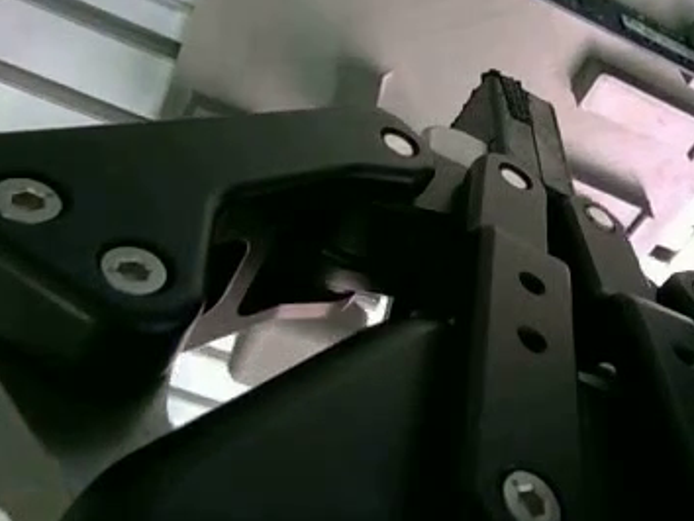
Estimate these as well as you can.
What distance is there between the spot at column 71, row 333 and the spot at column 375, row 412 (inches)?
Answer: approximately 1 in
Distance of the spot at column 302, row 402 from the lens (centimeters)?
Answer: approximately 8 cm
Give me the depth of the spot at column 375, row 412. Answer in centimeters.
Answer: approximately 8 cm
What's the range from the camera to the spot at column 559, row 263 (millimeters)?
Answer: approximately 102 mm
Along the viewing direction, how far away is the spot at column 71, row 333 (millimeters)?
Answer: approximately 75 mm
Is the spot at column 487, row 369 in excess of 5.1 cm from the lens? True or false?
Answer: true
